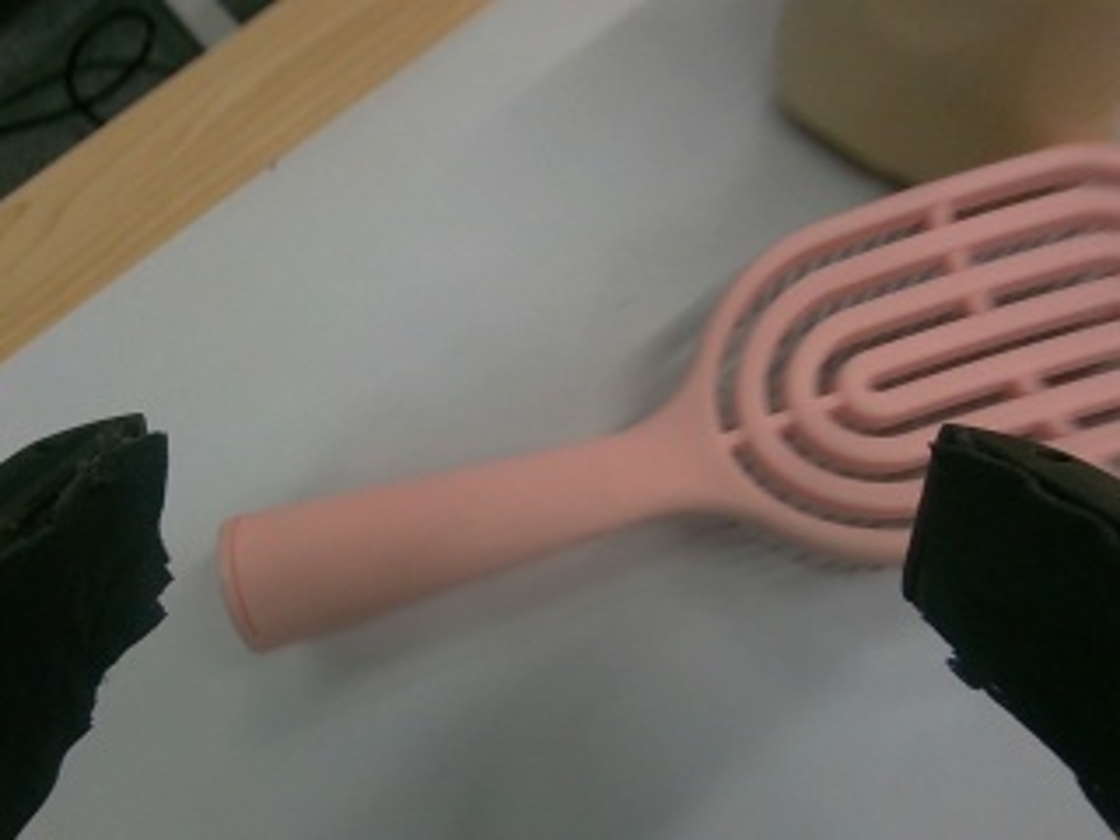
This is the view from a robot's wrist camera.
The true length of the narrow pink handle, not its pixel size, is 10 centimetres.
